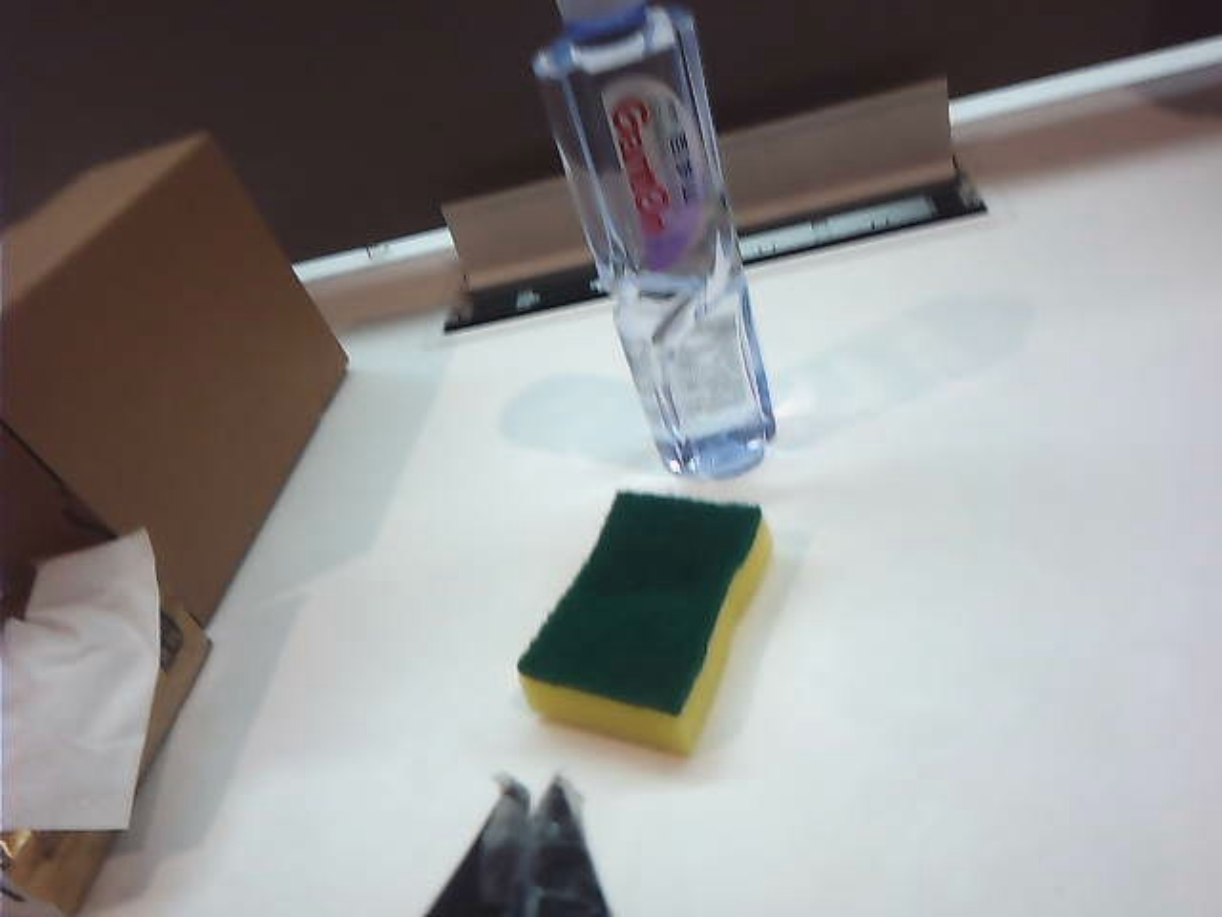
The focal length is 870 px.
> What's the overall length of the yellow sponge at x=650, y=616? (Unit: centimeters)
roughly 10.5 centimeters
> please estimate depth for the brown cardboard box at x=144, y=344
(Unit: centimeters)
roughly 43.2 centimeters
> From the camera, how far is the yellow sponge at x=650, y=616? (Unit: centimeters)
roughly 33.9 centimeters
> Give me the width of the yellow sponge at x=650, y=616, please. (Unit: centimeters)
roughly 6.9 centimeters
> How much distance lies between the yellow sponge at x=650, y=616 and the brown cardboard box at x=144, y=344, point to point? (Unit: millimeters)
roughly 289 millimeters
